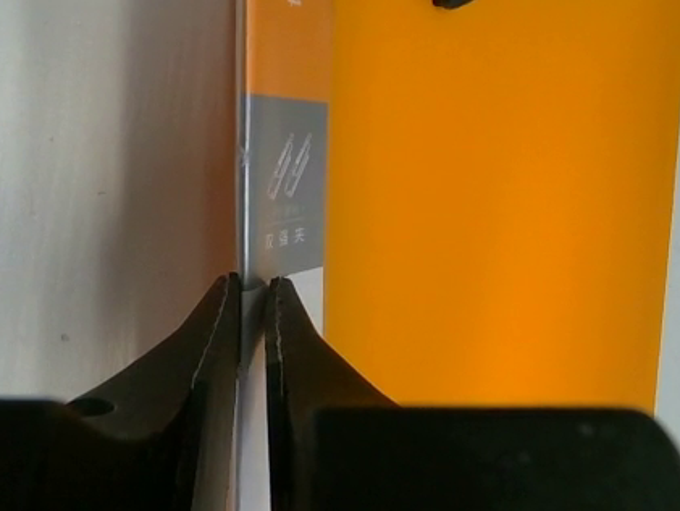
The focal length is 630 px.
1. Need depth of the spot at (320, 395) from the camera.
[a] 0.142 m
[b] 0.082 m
b
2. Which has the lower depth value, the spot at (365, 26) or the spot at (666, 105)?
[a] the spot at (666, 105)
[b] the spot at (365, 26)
b
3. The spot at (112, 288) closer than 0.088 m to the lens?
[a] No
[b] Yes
a
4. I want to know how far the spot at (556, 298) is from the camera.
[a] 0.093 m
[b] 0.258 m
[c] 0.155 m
b
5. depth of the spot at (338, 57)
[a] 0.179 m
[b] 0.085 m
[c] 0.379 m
a
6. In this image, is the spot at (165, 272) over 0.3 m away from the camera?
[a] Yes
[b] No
b
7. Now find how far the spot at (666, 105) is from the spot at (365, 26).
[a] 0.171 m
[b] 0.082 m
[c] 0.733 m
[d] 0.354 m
a
